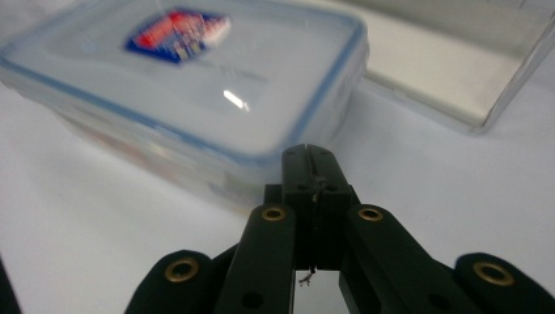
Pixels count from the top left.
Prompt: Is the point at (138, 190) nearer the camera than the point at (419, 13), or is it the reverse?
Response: point at (138, 190)

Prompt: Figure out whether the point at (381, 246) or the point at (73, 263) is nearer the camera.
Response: point at (381, 246)

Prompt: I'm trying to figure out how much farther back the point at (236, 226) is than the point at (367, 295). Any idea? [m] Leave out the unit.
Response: 0.098

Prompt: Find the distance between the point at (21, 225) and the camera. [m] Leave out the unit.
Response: 0.170

